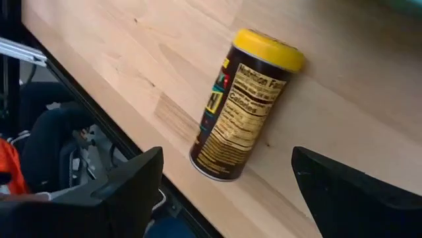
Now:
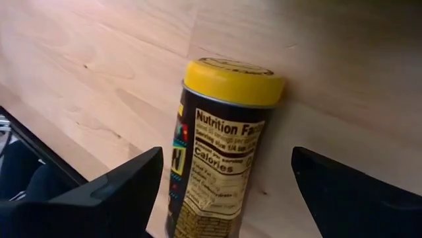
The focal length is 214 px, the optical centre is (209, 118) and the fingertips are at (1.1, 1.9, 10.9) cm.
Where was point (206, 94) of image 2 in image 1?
[251, 53]
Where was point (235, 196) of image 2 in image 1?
[252, 132]
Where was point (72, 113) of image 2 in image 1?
[112, 58]
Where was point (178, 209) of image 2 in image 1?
[205, 139]
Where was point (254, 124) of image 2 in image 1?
[279, 81]
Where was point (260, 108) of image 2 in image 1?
[286, 71]
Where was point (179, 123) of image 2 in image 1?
[222, 74]
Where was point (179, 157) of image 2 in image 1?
[215, 99]
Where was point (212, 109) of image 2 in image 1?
[253, 64]
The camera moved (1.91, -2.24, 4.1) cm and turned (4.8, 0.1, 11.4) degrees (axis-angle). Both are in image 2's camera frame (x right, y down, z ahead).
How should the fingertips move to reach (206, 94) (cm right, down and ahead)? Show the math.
Match in image 1: (251, 53)
Lens distortion: small
With the camera's turn undone = (251, 53) rotated by (-4.8, -0.1, -11.4) degrees = (238, 65)
Shift in x = 238 - 206 = 32 px
Pixels from centre = 238 - 209 = 29 px
Depth = (focal length * move right - pixels from centre * move ahead) / shift = (214 * 1.91 - 29 * 4.1) / 32 = (408.74 - 118.9) / 32 = 289.84 / 32 = 9.1 cm
Right of the camera = (x - centre x) * depth / focal length = (206 - 209) * 9.1 / 214 = -0.1 cm
Down from the camera = (y - centre y) * depth / focal length = (94 - 118) * 9.1 / 214 = -1.0 cm
From the fingertips = (right, down, depth) - fingertips = (-0.1, -1.0, 9.1) - (1.1, 1.9, 10.9) = (-1.2, -2.9, -1.8) cm
Between the fingers? no
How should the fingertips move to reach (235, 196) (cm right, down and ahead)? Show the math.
Match in image 1: (252, 132)
Lens distortion: small
With the camera's turn undone = (252, 132) rotated by (-4.8, -0.1, -11.4) degrees = (256, 141)
Shift in y = 141 - 196 = -55 px
Pixels from centre = 141 - 118 = 23 px
Depth = (focal length * move down - pixels from centre * move ahead) / shift = (214 * (-2.24) - 23 * 4.1) / (-55) = (-479.36 - 94.3) / (-55) = -573.66 / (-55) = 10.4 cm
Right of the camera = (x - centre x) * depth / focal length = (235 - 209) * 10.4 / 214 = 1.3 cm
Down from the camera = (y - centre y) * depth / focal length = (196 - 118) * 10.4 / 214 = 3.8 cm
From the fingertips = (right, down, depth) - fingertips = (1.3, 3.8, 10.4) - (1.1, 1.9, 10.9) = (0.2, 1.9, -0.5) cm
Between the fingers? maybe
